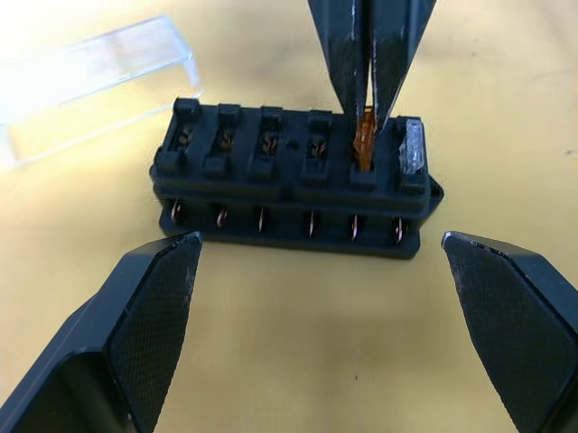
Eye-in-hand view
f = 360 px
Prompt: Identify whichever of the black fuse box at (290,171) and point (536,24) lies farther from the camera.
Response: point (536,24)

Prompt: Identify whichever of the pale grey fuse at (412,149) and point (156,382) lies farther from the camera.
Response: pale grey fuse at (412,149)

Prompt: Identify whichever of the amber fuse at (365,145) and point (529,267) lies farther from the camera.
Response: amber fuse at (365,145)

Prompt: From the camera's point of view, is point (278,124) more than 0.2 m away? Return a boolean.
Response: false

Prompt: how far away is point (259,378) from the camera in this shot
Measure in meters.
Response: 0.107

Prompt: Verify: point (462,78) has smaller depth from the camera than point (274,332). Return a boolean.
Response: false

